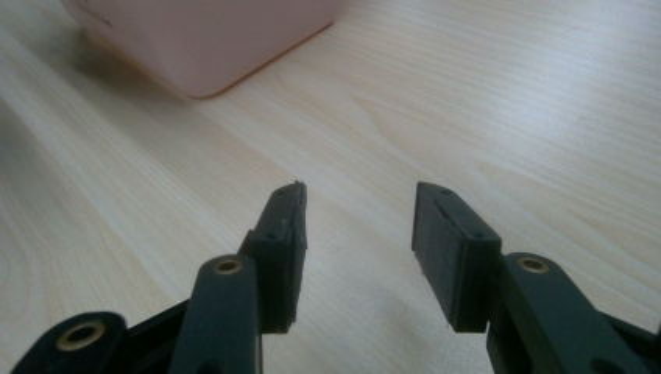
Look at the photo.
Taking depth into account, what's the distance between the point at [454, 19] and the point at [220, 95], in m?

0.186

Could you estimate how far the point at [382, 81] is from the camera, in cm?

22.0

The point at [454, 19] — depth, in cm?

26.0

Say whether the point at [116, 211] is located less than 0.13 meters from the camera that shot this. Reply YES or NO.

NO.

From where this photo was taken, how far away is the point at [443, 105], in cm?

20.2

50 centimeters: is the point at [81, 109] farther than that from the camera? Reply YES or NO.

NO.

